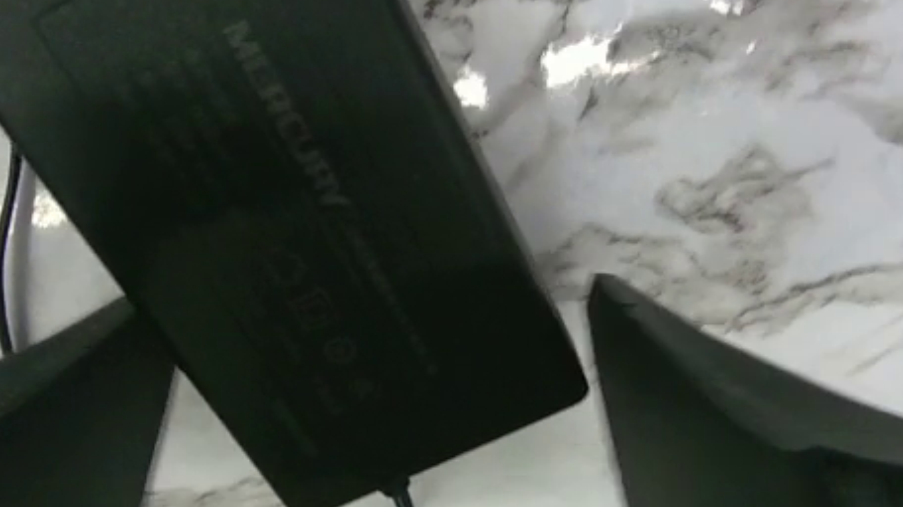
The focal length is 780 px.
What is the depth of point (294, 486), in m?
0.13
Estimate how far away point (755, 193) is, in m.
0.16
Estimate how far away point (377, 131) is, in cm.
10.9
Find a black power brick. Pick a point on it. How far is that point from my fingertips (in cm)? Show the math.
Where the fingertips would meet: pixel (381, 297), depth: about 14.9 cm
Black power brick: pixel (191, 40), depth: about 10.3 cm
Ahead = object depth - fingertip depth = 10.3 - 14.9 = -4.6 cm
Right of the fingertips: about -2.3 cm
Down from the fingertips: about -4.0 cm
Distance = sqrt(ahead^2 + right^2 + down^2) = sqrt((-4.6)^2 + (-2.3)^2 + (-4.0)^2) = 6.5 cm
